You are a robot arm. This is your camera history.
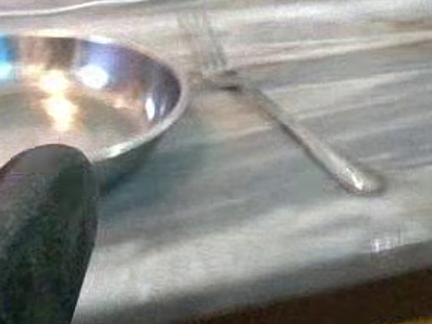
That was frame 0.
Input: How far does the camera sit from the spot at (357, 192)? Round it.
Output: Roughly 27cm.
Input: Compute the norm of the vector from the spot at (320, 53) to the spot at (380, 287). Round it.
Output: Roughly 23cm.
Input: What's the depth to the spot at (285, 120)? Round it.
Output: Roughly 33cm.
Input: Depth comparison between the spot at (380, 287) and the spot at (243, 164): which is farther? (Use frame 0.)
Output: The spot at (243, 164).
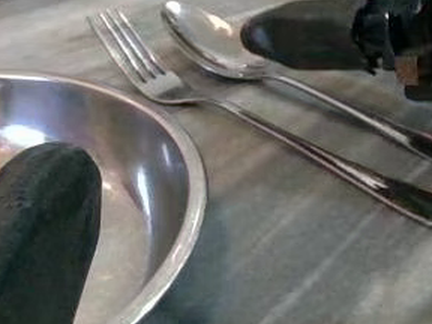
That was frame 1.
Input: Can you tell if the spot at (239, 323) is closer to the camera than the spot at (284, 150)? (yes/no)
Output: Yes.
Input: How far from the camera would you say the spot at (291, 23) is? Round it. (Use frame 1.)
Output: Roughly 25cm.
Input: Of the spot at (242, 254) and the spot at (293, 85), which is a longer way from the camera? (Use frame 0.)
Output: The spot at (293, 85).
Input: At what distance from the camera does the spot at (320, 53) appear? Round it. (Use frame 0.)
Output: Roughly 43cm.
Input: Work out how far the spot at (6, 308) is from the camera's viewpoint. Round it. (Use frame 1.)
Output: Roughly 7cm.
